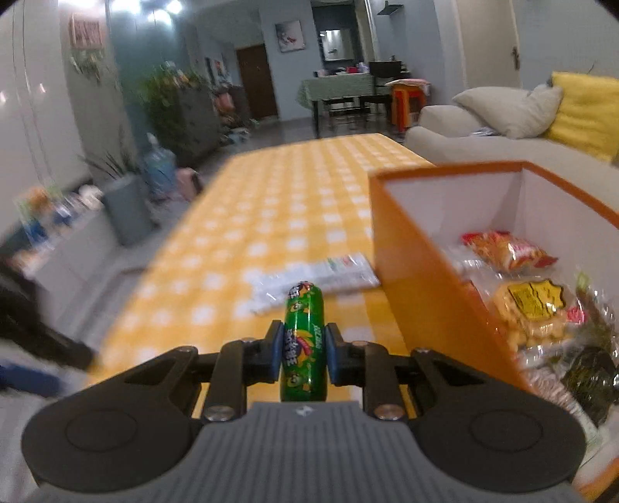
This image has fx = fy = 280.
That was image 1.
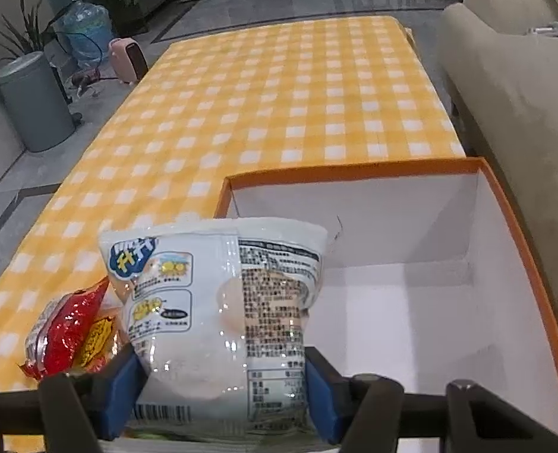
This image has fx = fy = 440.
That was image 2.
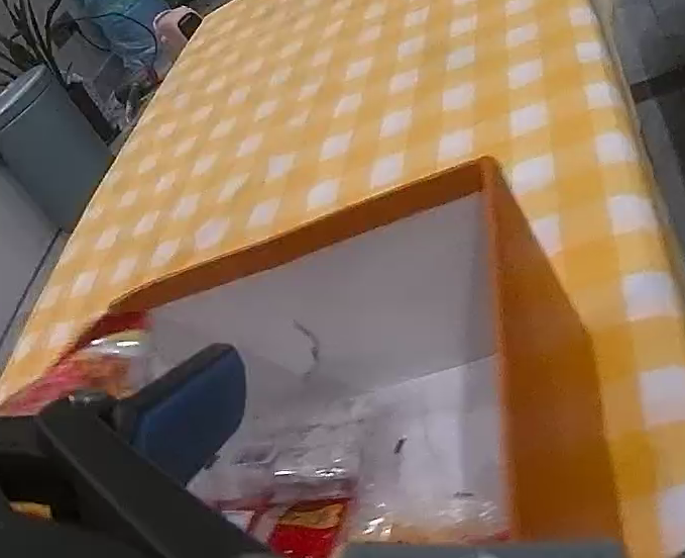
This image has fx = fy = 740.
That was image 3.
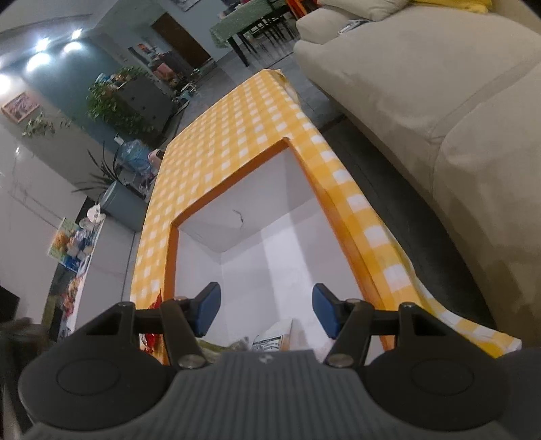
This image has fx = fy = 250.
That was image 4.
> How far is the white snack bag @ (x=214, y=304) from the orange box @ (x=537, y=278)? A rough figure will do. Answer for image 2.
0.20 metres
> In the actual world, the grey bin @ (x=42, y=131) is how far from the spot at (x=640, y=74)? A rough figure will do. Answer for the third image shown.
1.43 metres
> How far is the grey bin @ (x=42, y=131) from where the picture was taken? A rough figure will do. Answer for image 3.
1.81 metres
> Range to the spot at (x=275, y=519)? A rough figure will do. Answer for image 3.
0.35 metres
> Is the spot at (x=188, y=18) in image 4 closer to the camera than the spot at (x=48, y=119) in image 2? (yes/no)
no
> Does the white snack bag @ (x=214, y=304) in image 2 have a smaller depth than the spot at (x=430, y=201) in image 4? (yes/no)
yes
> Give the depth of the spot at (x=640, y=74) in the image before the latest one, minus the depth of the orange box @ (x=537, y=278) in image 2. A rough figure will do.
0.93 metres
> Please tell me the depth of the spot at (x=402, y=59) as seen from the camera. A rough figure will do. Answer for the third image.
0.66 metres
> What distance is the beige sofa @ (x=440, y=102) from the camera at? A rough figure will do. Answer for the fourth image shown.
0.33 metres
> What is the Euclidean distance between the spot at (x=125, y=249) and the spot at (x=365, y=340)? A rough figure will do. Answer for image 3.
0.40 metres
